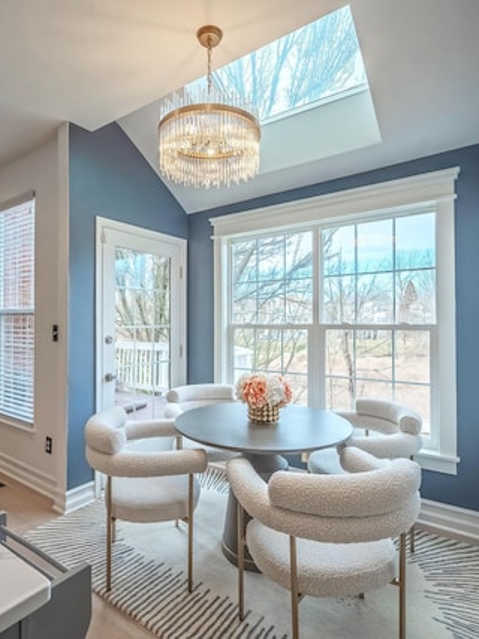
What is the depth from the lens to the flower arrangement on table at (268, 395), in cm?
212.7
